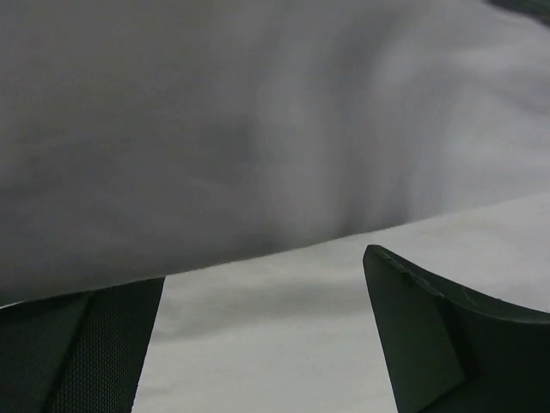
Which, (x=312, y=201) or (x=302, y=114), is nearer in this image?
(x=302, y=114)

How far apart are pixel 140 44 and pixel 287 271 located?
11.8cm

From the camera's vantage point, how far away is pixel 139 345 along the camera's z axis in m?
0.116

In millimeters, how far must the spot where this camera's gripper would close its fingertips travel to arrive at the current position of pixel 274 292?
40

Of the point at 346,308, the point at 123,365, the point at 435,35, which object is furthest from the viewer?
the point at 346,308

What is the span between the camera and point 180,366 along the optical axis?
19.6 cm

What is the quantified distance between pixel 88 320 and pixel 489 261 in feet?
0.679

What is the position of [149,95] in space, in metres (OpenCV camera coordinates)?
(-0.045, -0.040, 0.119)

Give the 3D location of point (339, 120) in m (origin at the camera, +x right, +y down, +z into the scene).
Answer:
(0.026, -0.036, 0.138)

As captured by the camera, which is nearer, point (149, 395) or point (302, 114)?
point (302, 114)

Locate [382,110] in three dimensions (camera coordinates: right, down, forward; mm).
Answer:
(44, -40, 139)

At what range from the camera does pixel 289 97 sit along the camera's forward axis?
129mm

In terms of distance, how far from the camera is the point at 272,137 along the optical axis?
0.136m

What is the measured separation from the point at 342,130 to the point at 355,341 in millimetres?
139

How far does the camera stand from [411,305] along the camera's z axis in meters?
0.101

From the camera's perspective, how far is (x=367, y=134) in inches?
5.62

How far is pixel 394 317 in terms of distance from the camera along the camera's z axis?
0.114 metres

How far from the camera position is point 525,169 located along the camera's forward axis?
0.168 m

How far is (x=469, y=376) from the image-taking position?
0.072 metres

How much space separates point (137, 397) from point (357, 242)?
0.533 feet

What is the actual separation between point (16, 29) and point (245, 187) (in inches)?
3.58

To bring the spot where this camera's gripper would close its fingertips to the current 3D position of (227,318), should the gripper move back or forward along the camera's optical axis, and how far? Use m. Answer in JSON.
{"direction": "forward", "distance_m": 0.033}

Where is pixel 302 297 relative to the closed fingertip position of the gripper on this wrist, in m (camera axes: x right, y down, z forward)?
(0.018, 0.030, 0.035)

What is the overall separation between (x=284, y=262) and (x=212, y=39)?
105mm

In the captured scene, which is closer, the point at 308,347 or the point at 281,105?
the point at 281,105

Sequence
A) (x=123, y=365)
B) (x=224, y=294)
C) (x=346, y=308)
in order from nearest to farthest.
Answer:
(x=123, y=365) → (x=224, y=294) → (x=346, y=308)

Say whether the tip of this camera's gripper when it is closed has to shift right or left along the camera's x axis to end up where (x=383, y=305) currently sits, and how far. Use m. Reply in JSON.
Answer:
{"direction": "right", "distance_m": 0.043}
